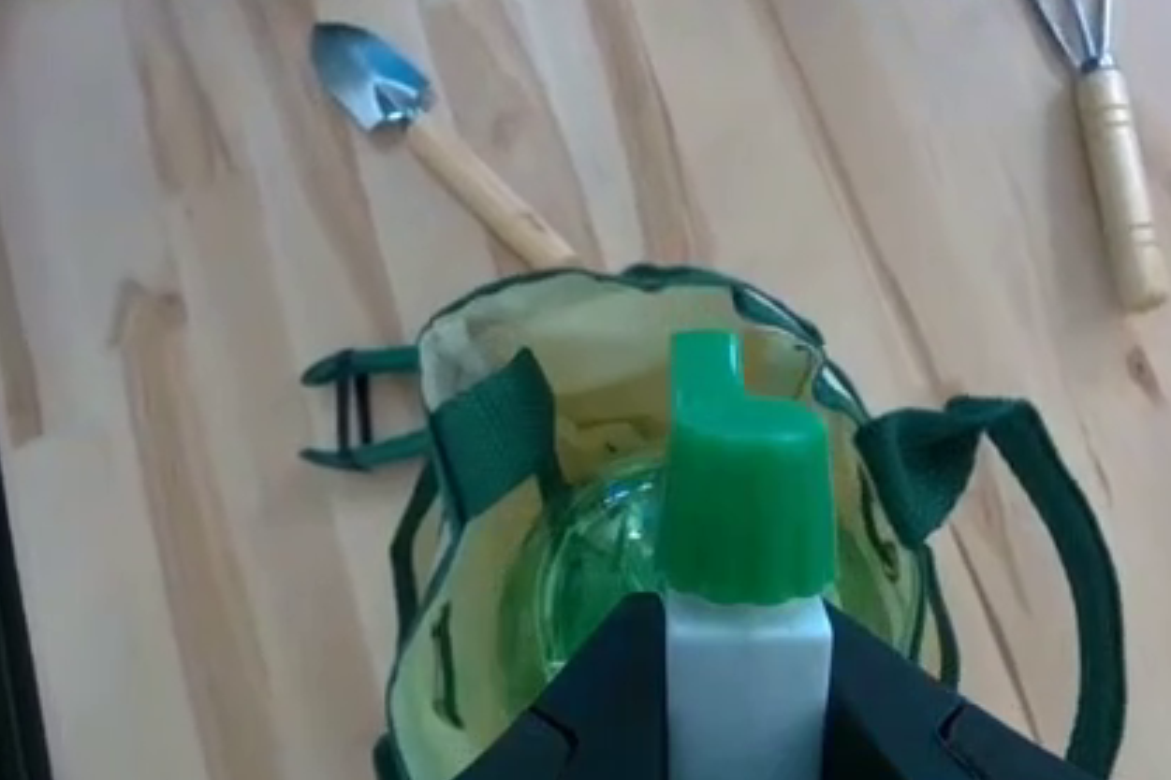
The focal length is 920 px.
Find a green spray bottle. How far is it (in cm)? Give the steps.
Position in the image: (745, 506)
Endpoints: (666, 663), (829, 663)
Span in pixels = 829 − 666 = 163 px
True span ≈ 1.4 cm
Distance = focal length × true span ÷ span in pixels = 920 × 1.4 ÷ 163 = 7.9 cm
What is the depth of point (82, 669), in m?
0.364
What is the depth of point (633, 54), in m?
0.378
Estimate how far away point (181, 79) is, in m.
0.408
